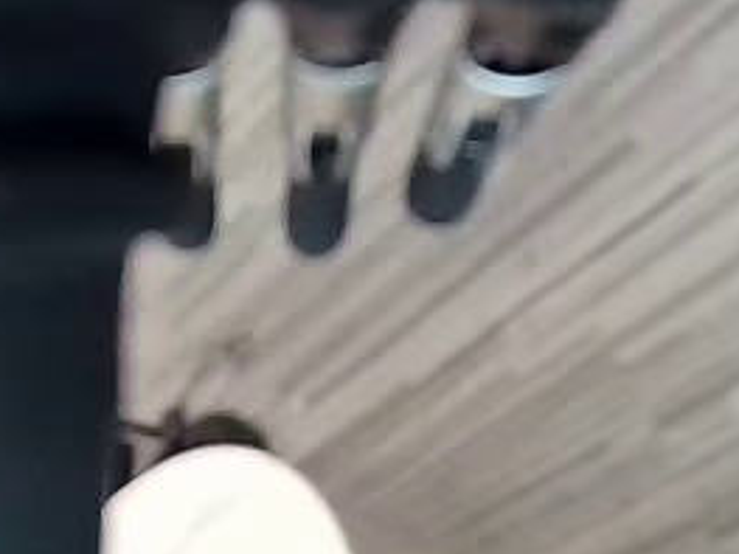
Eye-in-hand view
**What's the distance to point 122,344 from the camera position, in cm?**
about 6.6 cm

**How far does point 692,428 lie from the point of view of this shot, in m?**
about 0.781 m

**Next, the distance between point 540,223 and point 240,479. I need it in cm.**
about 49.4 cm

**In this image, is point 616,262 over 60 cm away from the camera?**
yes

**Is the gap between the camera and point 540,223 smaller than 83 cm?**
no

